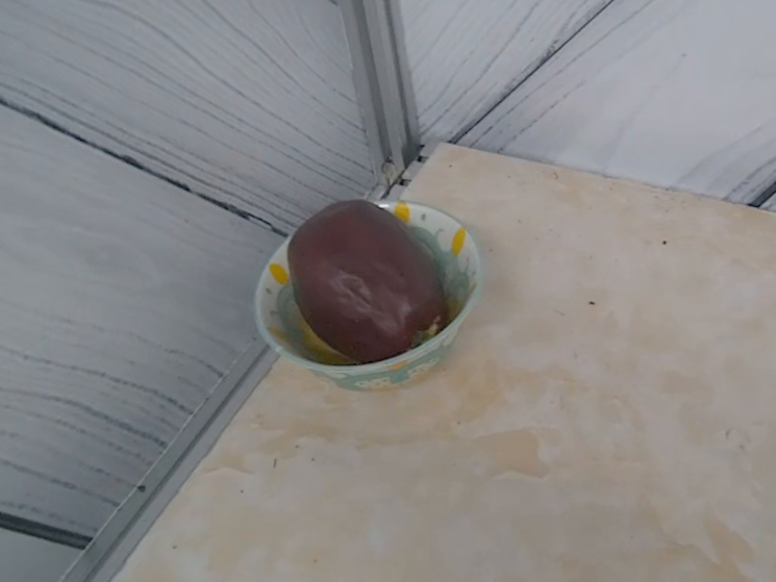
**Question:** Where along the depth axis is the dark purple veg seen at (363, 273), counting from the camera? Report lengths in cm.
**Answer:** 34.1

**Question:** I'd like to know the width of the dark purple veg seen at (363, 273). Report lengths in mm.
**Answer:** 66

